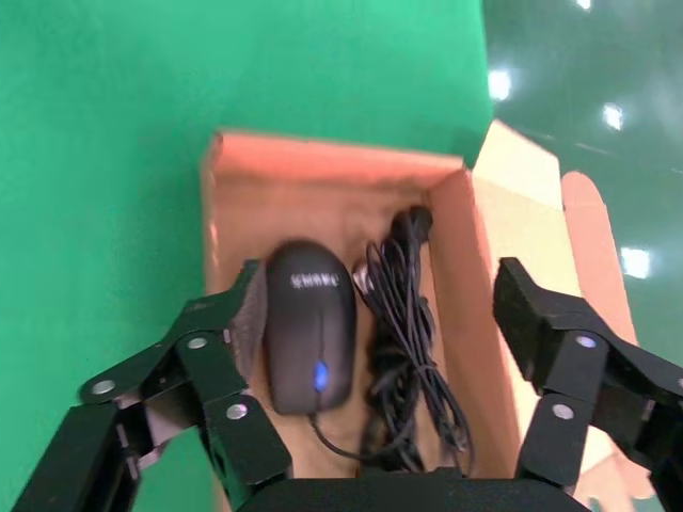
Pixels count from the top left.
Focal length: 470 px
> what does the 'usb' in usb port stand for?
universal serial bus
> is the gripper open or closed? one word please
open
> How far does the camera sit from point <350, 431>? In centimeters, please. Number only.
29.6
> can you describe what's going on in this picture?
a black gripper is reaching over an open cardboard box that holds a black wired mouse and its bundled cable. the box sits on a bright green surface, with a shiny darker green floor at the upper right reflecting some lights.
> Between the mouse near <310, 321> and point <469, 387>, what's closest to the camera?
mouse near <310, 321>
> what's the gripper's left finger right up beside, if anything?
a black computer mouse
